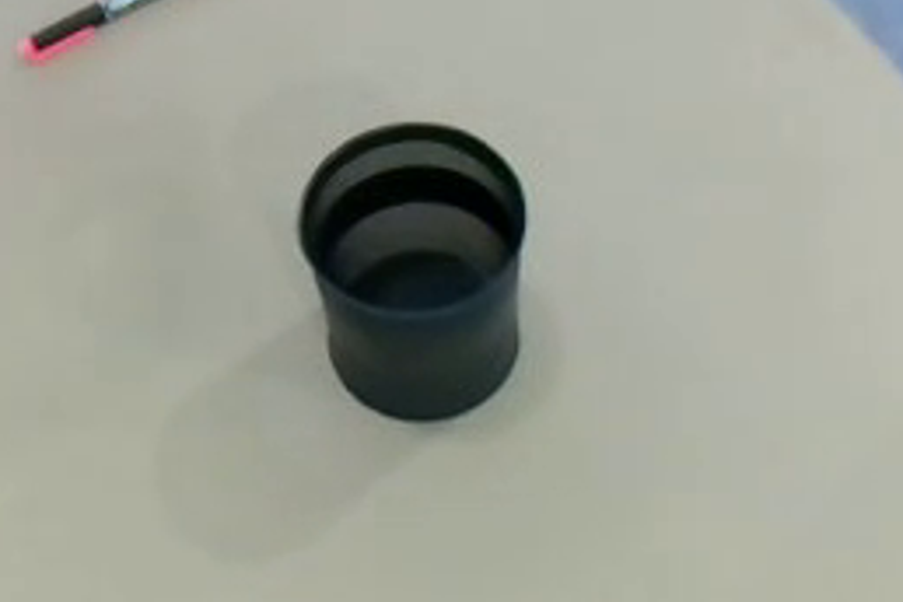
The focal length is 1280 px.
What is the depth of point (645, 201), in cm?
56.0
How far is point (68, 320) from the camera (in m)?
0.561
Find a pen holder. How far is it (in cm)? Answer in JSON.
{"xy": [411, 225], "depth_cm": 50.4}
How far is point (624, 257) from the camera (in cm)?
55.1
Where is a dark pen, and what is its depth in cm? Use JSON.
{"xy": [68, 33], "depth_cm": 61.4}
